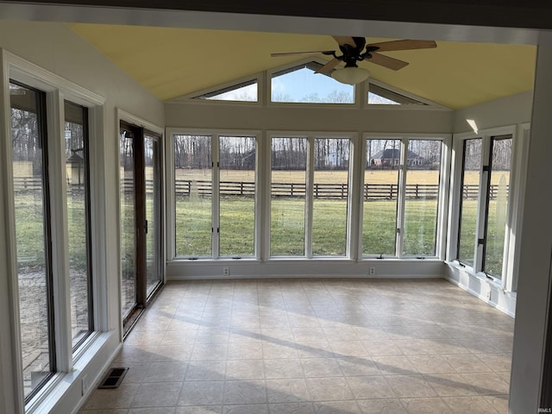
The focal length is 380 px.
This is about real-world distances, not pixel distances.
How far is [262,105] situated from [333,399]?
3937 mm

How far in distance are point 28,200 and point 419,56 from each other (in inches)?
156

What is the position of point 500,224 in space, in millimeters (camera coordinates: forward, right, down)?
(4691, 2807, 221)

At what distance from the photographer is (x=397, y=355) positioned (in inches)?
133

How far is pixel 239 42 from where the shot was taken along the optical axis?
3.87 meters

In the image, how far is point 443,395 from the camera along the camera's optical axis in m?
2.78

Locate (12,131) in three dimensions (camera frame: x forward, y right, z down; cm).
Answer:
(198, -139, -40)

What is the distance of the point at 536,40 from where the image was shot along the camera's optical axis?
1.44 m

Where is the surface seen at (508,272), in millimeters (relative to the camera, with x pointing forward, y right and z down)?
(4367, 2704, 757)

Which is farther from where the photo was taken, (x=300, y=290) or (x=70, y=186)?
(x=300, y=290)

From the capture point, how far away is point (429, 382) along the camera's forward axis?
2945mm

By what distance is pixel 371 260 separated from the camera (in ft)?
18.9

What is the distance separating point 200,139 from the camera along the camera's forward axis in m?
5.41

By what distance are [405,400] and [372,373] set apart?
1.26 feet

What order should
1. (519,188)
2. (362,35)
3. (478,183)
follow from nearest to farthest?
(362,35), (519,188), (478,183)

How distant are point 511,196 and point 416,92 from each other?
77.0 inches

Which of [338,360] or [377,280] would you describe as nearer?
[338,360]

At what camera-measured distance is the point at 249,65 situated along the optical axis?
15.7 ft

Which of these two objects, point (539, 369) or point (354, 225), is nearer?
point (539, 369)

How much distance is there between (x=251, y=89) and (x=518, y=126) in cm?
339

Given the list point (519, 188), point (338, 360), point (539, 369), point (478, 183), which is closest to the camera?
point (539, 369)

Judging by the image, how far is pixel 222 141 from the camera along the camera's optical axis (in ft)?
17.9

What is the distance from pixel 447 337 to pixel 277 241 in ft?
8.82
